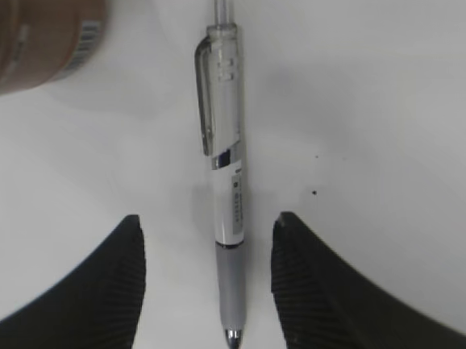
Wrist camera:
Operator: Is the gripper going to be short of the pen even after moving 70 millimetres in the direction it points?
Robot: No
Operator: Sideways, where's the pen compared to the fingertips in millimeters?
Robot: right by 5
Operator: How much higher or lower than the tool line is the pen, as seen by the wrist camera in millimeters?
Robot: up by 38
